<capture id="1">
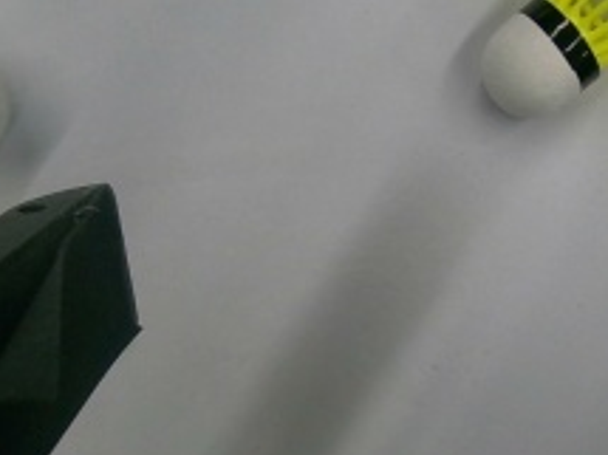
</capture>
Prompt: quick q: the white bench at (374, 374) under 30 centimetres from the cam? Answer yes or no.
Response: yes

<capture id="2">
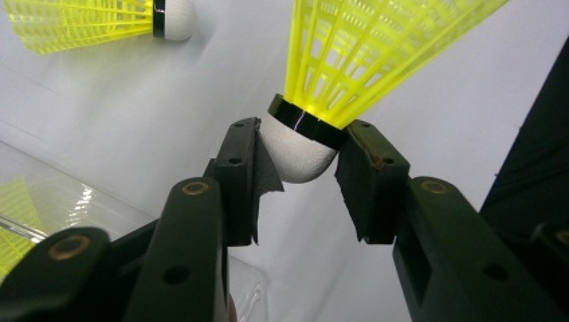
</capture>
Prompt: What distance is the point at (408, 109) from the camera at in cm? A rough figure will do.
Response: 19

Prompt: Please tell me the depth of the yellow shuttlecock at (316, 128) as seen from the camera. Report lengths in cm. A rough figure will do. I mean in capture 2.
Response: 10

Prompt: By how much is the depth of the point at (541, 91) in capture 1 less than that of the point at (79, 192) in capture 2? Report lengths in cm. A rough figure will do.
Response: 3

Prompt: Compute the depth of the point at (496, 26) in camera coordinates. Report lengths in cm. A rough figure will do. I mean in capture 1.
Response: 16

